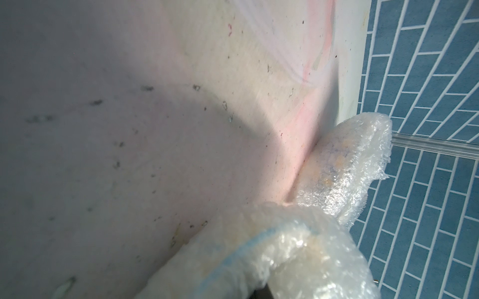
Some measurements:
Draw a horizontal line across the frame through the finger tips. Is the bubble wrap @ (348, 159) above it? yes
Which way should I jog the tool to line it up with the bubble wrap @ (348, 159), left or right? right
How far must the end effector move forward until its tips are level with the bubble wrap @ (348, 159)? about 0.118 m
